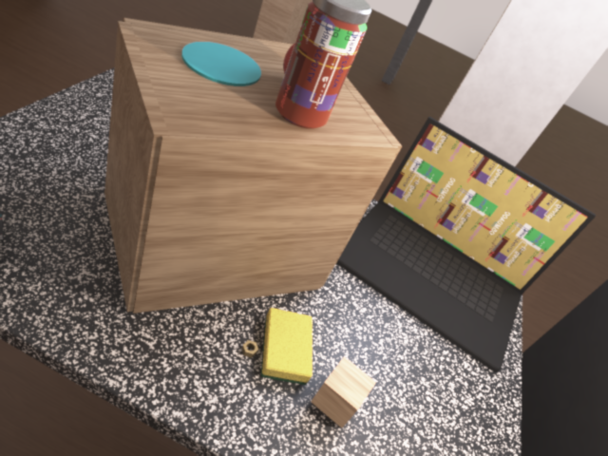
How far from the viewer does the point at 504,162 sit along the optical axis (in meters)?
0.873

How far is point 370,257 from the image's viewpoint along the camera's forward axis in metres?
0.881

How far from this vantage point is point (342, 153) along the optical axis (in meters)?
0.581

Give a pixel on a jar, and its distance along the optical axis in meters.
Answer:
[321,60], 0.509 meters

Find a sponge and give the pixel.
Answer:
[287,347]

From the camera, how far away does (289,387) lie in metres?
0.653

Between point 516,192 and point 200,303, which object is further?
point 516,192

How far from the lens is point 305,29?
0.504m

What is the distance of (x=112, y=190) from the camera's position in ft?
2.347

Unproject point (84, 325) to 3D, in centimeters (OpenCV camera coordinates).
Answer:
(-28.3, 12.5, 61.9)

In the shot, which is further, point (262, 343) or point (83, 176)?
point (83, 176)

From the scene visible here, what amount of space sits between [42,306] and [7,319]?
0.135ft

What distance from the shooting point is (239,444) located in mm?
577

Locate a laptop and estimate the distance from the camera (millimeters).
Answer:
(461, 239), 966 millimeters

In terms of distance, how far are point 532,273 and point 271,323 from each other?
544 millimetres

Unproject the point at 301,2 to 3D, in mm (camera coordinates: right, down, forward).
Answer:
(-12, -1178, 2514)

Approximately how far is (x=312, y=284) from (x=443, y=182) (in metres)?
0.352

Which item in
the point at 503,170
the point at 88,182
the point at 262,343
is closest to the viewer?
the point at 262,343

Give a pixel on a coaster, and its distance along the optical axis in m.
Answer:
(220, 64), 0.608 m

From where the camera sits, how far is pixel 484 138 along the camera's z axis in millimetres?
1992

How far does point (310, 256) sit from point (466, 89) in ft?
4.849
